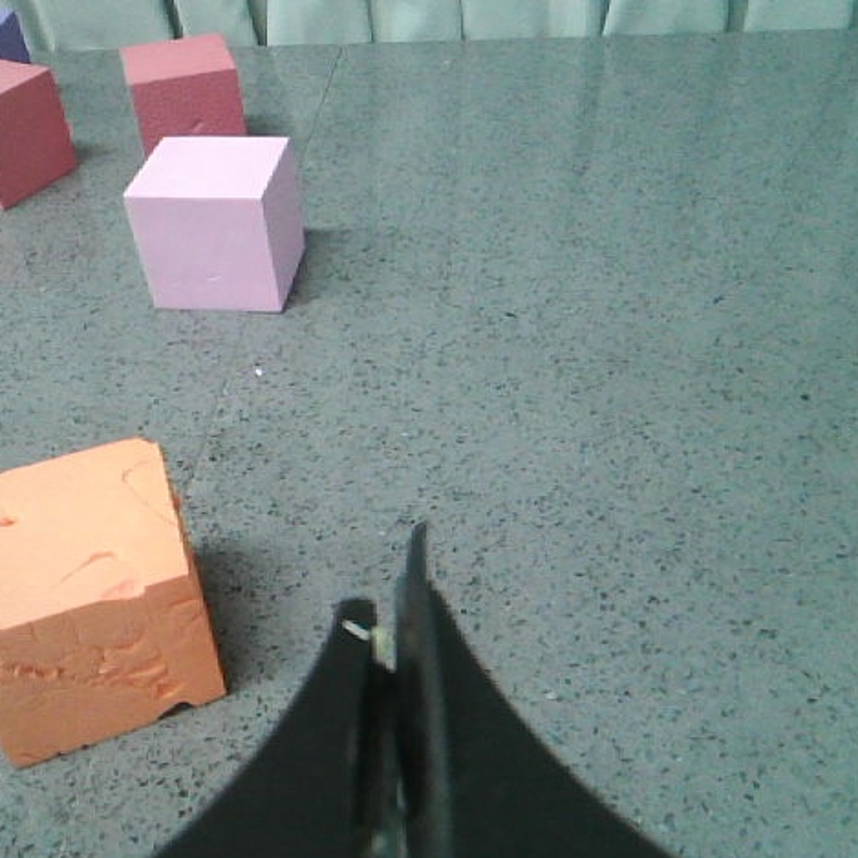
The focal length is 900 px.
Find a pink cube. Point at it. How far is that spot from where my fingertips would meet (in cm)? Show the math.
Where the fingertips would meet: at (399, 665), depth: about 11.7 cm
Pink cube: at (213, 202), depth: about 39.0 cm
Ahead = object depth - fingertip depth = 39.0 - 11.7 = 27.3 cm
Right of the fingertips: about -7.4 cm
Down from the fingertips: about -12.5 cm
Distance = sqrt(ahead^2 + right^2 + down^2) = sqrt(27.3^2 + (-7.4)^2 + (-12.5)^2) = 30.9 cm
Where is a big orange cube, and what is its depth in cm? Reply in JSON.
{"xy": [72, 613], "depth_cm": 23.1}
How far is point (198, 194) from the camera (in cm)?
39.1
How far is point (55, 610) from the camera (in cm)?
22.9
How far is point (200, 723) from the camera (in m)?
0.269
